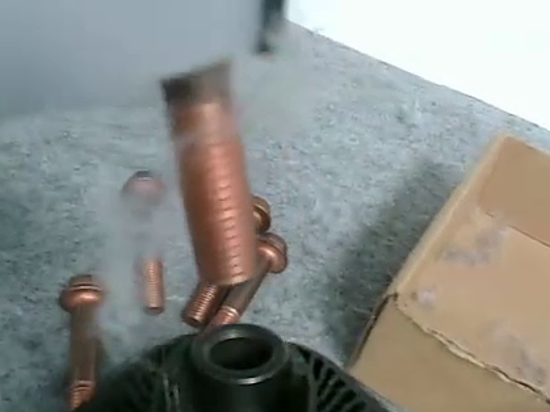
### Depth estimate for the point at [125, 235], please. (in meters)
approximately 0.267m

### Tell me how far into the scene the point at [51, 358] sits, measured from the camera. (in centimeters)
approximately 21.2cm

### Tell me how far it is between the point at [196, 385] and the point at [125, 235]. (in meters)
approximately 0.169m

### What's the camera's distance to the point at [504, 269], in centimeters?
approximately 31.5cm

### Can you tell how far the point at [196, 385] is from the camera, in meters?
approximately 0.108m

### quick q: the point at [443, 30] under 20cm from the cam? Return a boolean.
false

